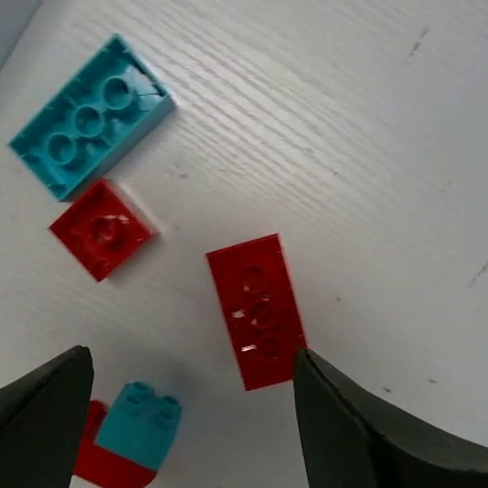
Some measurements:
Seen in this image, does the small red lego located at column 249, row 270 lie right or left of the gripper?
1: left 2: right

2

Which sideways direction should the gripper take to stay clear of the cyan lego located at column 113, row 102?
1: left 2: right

2

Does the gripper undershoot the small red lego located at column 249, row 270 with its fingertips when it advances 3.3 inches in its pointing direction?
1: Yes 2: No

2

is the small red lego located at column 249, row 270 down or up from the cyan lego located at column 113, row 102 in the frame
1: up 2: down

2

